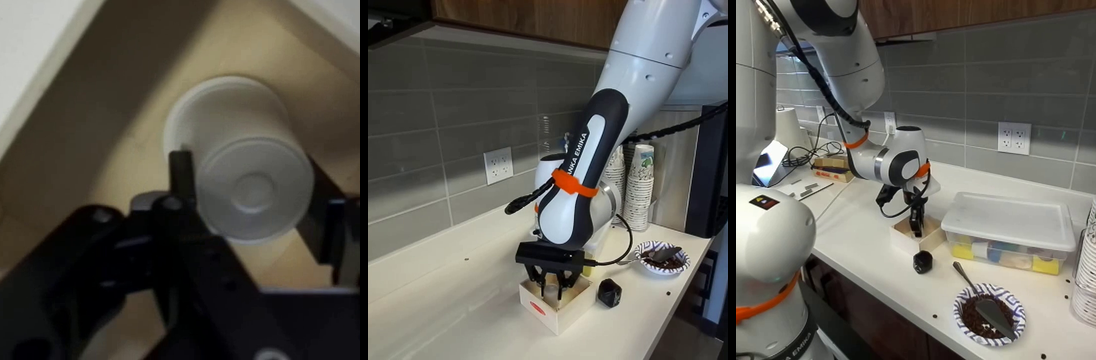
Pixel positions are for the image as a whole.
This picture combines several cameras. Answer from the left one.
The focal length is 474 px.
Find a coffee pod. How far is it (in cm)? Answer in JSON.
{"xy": [229, 111], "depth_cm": 16.6}
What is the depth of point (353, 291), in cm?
9.6
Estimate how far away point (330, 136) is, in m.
0.20
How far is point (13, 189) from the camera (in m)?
0.19
